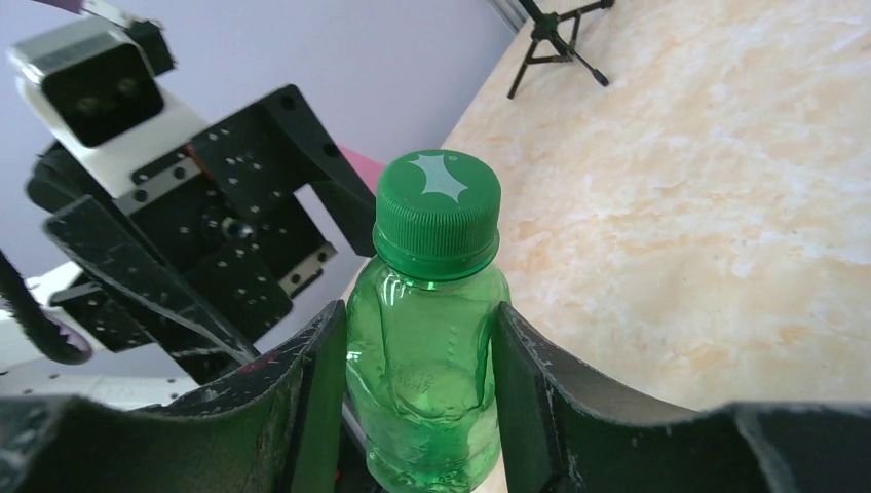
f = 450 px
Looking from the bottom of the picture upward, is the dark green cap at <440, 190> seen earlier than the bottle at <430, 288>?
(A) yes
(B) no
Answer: (B)
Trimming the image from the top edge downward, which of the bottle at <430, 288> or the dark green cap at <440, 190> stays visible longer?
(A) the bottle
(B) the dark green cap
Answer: (A)
